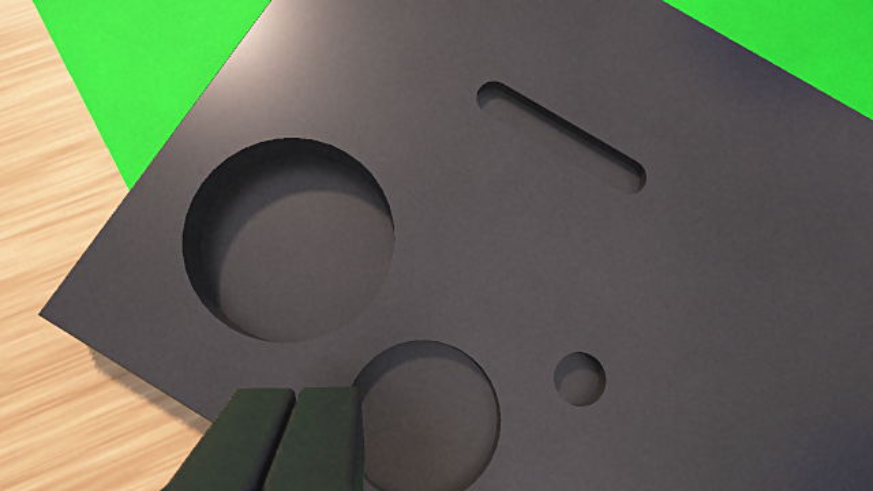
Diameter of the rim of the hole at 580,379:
1.4 cm
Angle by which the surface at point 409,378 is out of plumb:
90°
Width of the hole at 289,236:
5.4 cm
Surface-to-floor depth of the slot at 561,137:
0.4 cm
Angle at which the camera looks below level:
79°
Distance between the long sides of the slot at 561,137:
1.0 cm
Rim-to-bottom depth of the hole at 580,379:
0.6 cm
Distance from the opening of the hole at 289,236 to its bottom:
1.4 cm
